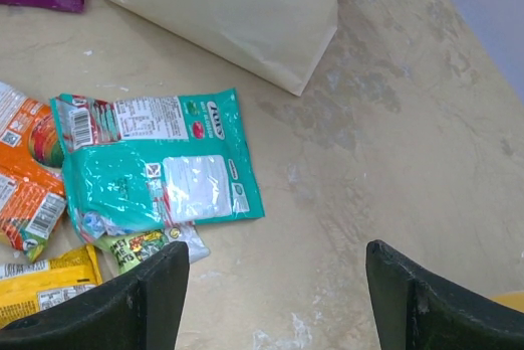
> The green packet at (x=131, y=250), left or right of the fingertips, and how much? Reply in plain English.
Roughly 127 mm left.
> What's the straight-line gap from fingertip to the orange packet at (x=8, y=198)? Reply in plain English.
About 272 mm from the orange packet at (x=8, y=198).
> How much left-right adjustment before the fingers are lined up with the teal packet at (x=154, y=163)? Reply in plain English.
Maybe 109 mm left.
> Project the fingertip-to-green packet at (x=131, y=250) vector onto the approach axis: how long is it? Reply in plain English.
About 101 mm along the axis.
> How far past the fingertips, in the pointing direction, is the paper bag at (x=265, y=14)? Reply in plain English.
Still 274 mm.
